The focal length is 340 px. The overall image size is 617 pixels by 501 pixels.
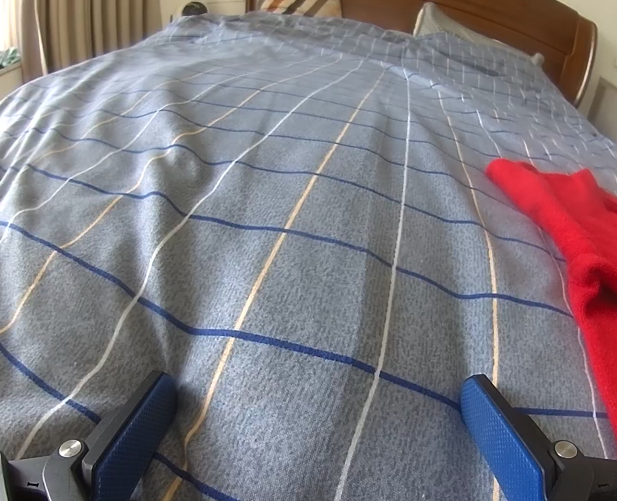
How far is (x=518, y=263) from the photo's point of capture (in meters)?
0.15

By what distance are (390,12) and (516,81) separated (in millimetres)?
686

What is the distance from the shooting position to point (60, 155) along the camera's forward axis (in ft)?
0.62

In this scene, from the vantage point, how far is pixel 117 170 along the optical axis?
0.18m

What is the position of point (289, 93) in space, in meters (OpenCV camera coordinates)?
(-0.020, -0.156, 0.309)

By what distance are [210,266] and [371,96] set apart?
12.67 inches

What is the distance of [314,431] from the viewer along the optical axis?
76 mm

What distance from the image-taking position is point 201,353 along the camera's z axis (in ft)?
0.30

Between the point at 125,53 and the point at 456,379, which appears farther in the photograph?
the point at 125,53

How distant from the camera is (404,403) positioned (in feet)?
0.28

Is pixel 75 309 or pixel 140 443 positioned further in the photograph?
pixel 75 309

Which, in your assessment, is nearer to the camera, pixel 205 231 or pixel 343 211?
pixel 205 231

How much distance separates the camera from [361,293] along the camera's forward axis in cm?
12.0

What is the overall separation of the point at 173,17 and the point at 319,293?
2019mm

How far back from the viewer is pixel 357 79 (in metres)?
0.45

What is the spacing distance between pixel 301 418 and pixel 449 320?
0.217 feet

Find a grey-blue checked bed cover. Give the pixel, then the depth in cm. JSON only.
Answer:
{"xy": [267, 190], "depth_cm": 16.8}

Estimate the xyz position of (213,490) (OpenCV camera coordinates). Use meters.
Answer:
(-0.024, 0.058, 0.065)
